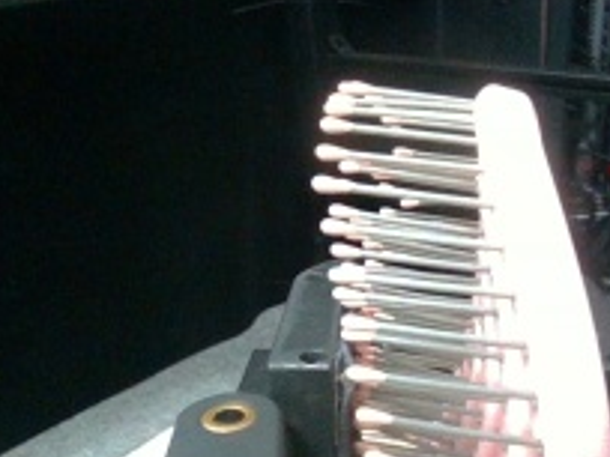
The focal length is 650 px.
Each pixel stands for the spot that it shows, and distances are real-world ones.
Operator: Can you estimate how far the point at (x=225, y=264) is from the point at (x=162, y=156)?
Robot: Estimated: 30.9 centimeters.
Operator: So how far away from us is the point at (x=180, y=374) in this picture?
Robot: Roughly 163.0 centimeters.
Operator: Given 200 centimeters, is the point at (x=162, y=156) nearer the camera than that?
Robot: Yes.
